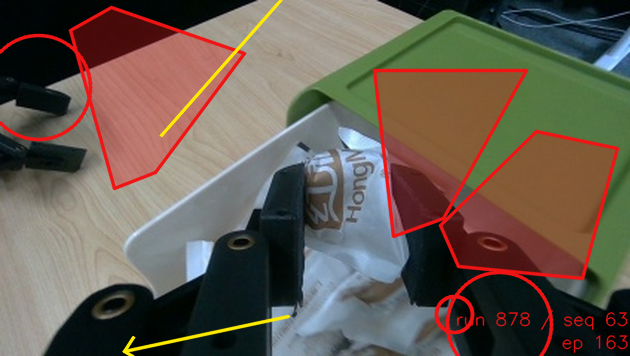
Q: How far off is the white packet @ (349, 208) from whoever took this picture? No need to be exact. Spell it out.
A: nine centimetres
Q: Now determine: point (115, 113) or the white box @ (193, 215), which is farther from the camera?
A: point (115, 113)
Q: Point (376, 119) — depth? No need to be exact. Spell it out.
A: fifteen centimetres
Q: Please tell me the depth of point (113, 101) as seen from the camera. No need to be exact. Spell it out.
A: thirty-six centimetres
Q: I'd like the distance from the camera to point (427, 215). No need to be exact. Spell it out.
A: seven centimetres
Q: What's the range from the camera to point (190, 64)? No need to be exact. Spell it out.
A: forty centimetres
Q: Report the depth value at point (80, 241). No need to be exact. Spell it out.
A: twenty-five centimetres
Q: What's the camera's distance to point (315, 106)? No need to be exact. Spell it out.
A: seventeen centimetres
